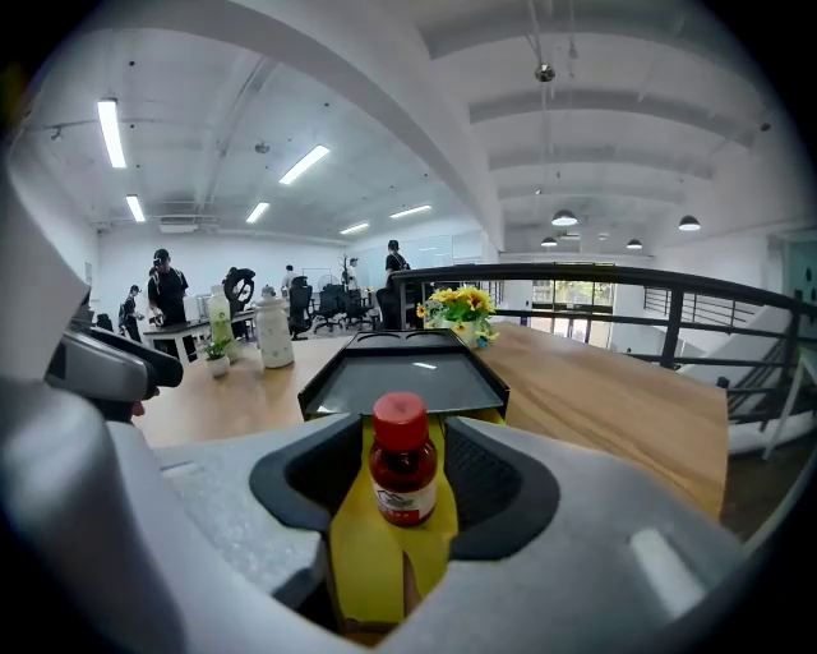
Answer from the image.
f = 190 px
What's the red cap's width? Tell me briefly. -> Best guess: 2.8 cm.
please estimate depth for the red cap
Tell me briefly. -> 9.8 cm or so.
